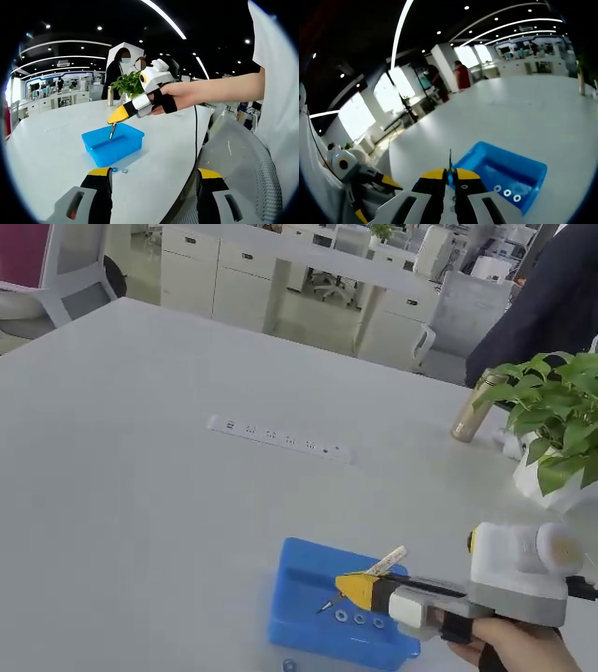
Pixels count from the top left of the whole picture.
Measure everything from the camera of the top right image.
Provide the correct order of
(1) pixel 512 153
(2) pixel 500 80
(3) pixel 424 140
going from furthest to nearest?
1. (2) pixel 500 80
2. (3) pixel 424 140
3. (1) pixel 512 153

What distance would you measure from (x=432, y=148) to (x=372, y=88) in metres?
0.941

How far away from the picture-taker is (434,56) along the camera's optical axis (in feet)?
11.841

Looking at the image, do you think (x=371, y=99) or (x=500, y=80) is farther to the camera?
(x=371, y=99)

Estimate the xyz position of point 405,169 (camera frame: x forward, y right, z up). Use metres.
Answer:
(0.318, -0.170, -0.193)

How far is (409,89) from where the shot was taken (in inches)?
147.50

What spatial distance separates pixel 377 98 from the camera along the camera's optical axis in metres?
3.110

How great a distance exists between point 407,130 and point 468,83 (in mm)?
1358

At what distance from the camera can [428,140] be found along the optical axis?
0.441 m

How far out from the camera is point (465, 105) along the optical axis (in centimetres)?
61.3

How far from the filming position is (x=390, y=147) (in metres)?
0.556

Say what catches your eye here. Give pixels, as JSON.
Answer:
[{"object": "tweezers", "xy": [449, 162]}, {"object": "blue container", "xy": [532, 170]}]

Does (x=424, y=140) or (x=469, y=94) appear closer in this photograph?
(x=424, y=140)

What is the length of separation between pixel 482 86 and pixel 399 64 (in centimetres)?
407.0

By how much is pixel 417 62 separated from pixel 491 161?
1.873 m

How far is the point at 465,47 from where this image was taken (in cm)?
412.0

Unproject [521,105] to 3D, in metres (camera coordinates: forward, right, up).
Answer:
(0.346, 0.310, 0.064)

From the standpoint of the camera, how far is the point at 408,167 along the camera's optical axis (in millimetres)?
326
